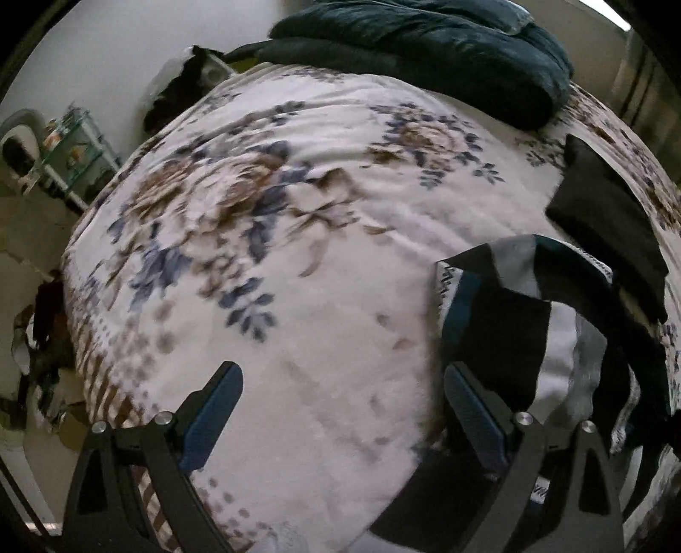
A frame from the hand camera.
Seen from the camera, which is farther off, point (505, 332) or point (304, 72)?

Of point (505, 332) and point (304, 72), the camera is farther from point (304, 72).

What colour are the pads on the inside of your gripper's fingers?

The pads on my gripper's fingers are blue.

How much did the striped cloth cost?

I can't tell from the photo.

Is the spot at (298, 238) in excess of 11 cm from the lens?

yes

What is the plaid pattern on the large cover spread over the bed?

The cover on the bed isn't plaid; it has a floral pattern.

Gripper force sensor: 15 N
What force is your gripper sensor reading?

15 N

